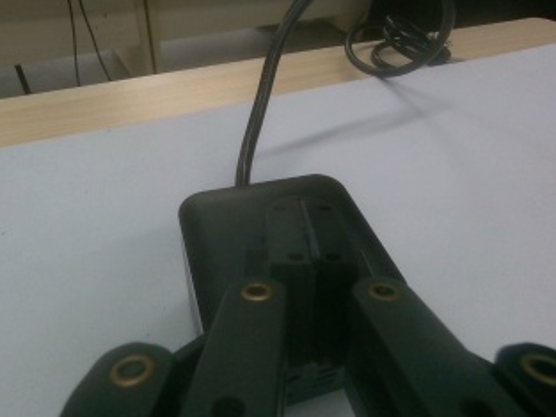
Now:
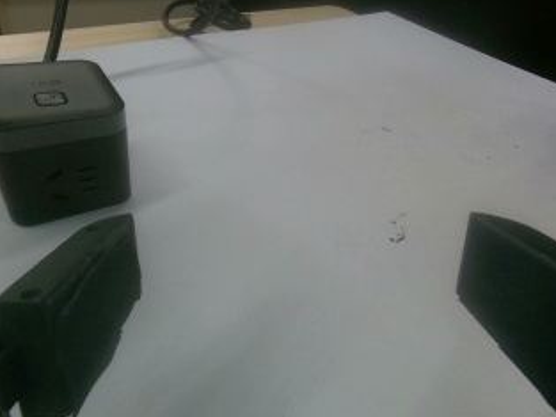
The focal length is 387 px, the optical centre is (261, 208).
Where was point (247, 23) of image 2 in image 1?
[447, 54]
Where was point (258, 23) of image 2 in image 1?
[460, 53]
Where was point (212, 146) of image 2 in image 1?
[453, 273]
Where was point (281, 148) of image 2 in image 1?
[554, 282]
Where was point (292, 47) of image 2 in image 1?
[517, 91]
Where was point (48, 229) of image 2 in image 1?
out of view
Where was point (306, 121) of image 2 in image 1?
out of view
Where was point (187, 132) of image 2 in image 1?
[413, 242]
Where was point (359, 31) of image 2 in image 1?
out of view
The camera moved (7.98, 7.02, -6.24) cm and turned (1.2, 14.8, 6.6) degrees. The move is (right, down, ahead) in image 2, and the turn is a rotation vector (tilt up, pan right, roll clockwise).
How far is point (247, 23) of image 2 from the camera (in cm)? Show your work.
Same point in image 1: (447, 54)
Lens distortion: small
Without the rotation = (447, 54) rotated by (-1.2, -14.8, -6.6) degrees = (318, 62)
Disparity in x = 318 - 247 = 71 px
Pixels from centre = 318 - 261 = 57 px
Depth = (focal length * move right - pixels from centre * move ahead) / disparity = (387 * 7.98 - 57 * (-6.24)) / 71 = (3088.26 - (-355.68)) / 71 = 3443.94 / 71 = 48.5 cm
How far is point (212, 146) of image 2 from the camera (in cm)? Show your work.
Same point in image 1: (453, 273)
Lens distortion: small
Without the rotation = (453, 273) rotated by (-1.2, -14.8, -6.6) degrees = (347, 260)
Disparity in x = 347 - 212 = 135 px
Pixels from centre = 347 - 261 = 86 px
Depth = (focal length * move right - pixels from centre * move ahead) / disparity = (387 * 7.98 - 86 * (-6.24)) / 135 = (3088.26 - (-536.64)) / 135 = 3624.9 / 135 = 26.9 cm
